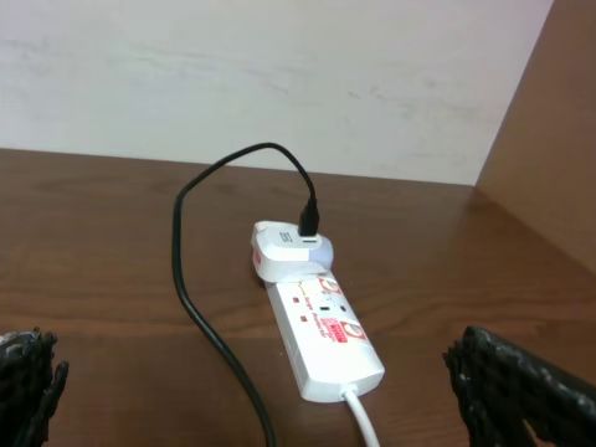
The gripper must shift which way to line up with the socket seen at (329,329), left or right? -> right
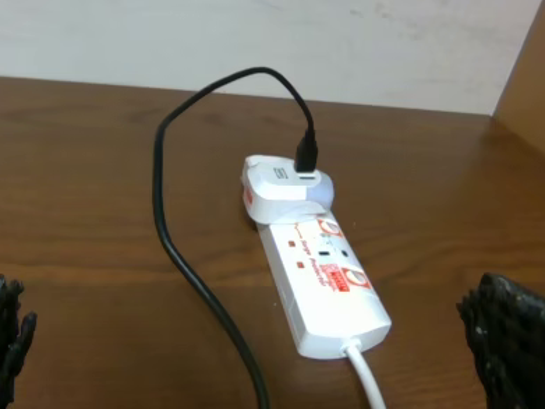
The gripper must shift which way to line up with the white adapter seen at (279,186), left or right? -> right
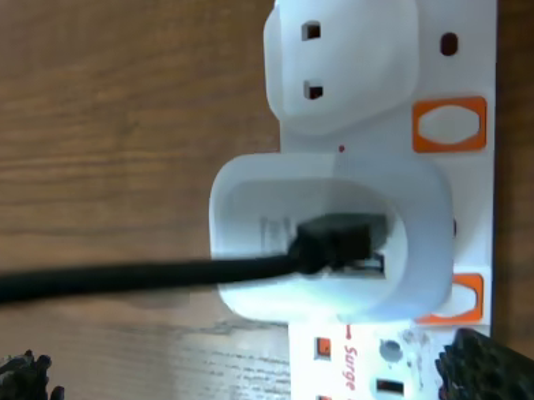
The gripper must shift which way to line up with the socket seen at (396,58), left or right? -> right
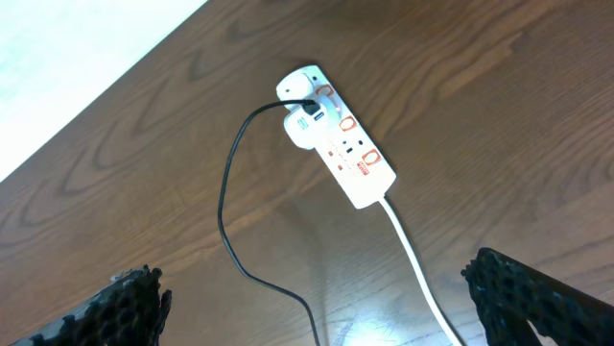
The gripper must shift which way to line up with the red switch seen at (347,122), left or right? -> right
